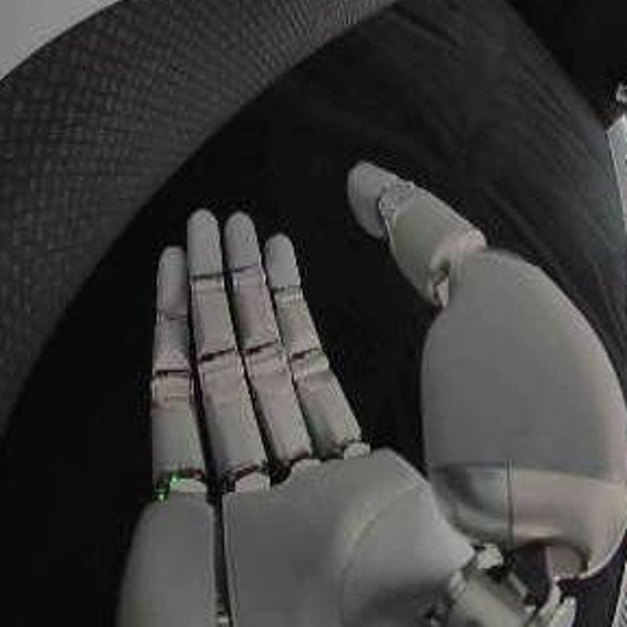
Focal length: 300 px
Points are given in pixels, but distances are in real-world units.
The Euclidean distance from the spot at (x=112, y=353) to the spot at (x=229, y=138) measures 201 mm.
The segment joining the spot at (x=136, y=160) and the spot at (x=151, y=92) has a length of 47 mm.
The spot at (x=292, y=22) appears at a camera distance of 251 mm.
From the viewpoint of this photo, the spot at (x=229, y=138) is 286 mm away.
